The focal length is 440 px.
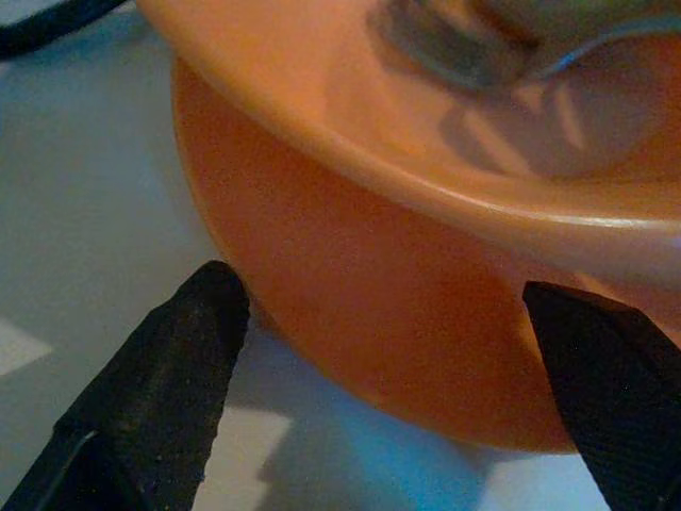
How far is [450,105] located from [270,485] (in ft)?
0.36

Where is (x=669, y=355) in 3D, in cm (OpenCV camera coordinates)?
(5.1, 1.5, 6.6)

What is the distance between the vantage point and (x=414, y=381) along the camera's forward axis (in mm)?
94

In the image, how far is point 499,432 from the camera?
0.09 metres

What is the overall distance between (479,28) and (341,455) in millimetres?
121

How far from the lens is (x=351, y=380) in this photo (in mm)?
93

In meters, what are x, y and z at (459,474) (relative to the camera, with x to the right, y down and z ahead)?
(0.026, 0.047, 0.092)

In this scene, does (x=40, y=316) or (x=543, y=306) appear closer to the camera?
(x=543, y=306)

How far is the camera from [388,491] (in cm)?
9.0

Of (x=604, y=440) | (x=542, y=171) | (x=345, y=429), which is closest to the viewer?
(x=604, y=440)

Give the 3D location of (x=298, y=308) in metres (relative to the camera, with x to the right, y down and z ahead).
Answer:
(-0.009, 0.012, 0.096)

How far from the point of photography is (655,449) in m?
0.06

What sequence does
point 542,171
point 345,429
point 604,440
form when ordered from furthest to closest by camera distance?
point 542,171 > point 345,429 > point 604,440

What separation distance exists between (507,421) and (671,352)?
3.5 centimetres

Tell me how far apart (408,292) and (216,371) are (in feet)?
0.14

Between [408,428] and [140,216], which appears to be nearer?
[408,428]

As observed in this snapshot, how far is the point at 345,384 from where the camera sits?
9.3 centimetres

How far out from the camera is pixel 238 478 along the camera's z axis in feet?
0.30

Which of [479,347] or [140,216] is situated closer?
[479,347]

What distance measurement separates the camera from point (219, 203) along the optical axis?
9.5 centimetres

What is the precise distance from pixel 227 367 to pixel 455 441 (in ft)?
0.17

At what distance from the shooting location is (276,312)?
9.5cm
